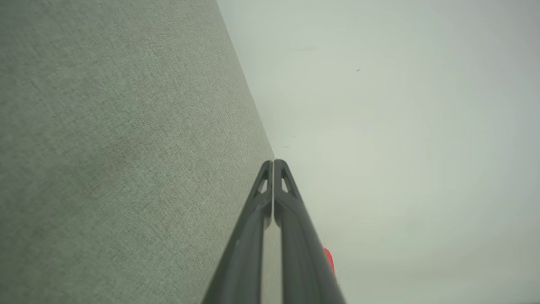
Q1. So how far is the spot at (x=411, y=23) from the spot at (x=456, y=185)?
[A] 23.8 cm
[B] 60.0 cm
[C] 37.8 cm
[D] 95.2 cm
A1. [C] 37.8 cm

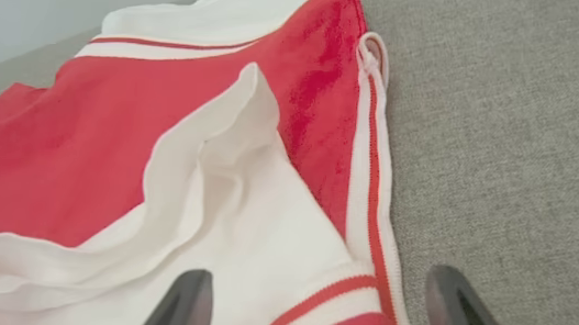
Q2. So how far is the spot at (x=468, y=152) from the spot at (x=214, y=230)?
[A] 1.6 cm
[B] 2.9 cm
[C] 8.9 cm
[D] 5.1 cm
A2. [C] 8.9 cm

